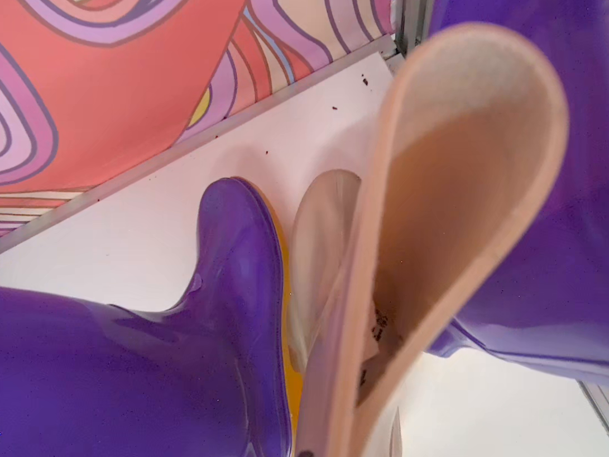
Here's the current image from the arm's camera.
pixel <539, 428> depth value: 289 millimetres
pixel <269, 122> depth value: 430 millimetres
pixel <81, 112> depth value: 394 millimetres
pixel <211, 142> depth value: 437 millimetres
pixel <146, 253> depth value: 412 millimetres
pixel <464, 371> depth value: 314 millimetres
